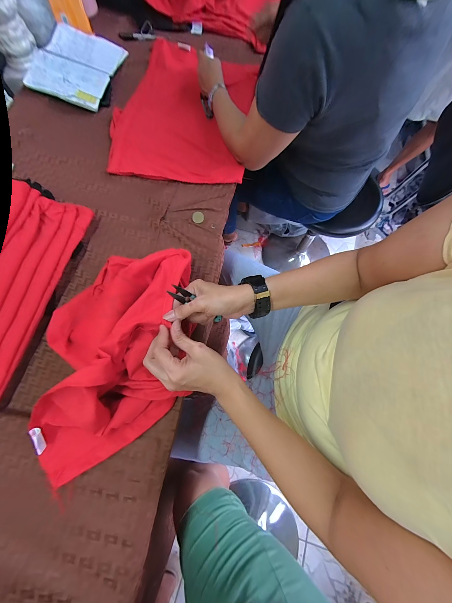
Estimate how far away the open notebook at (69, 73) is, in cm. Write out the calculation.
Opposite edges: (34, 53), (110, 82)
Physical size ≈ 22.6 cm
Size in pixels = sqrt((110 - 34)^2 + (82 - 53)^2) = 81 px
Focal length ≈ 210 px
Distance from the camera = focal length * physical size / size in pixels = 210 * 22.6 / 81 = 58.6 cm
